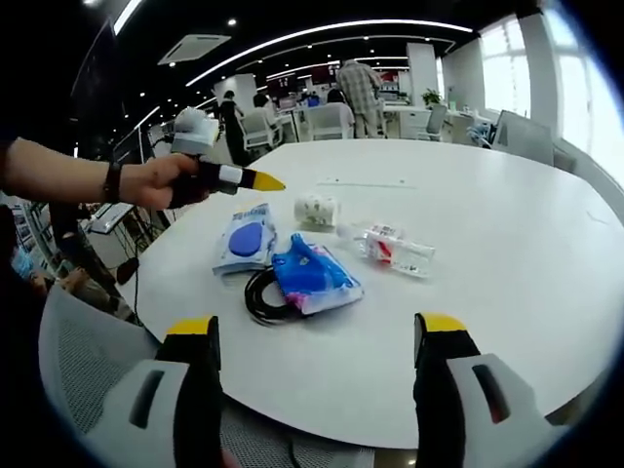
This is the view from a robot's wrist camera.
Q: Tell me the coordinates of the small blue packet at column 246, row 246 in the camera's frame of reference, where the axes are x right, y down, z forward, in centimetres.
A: (-13.8, 3.1, 39.6)
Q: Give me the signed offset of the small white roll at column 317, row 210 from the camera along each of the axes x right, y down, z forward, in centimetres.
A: (0.4, -4.0, 40.3)
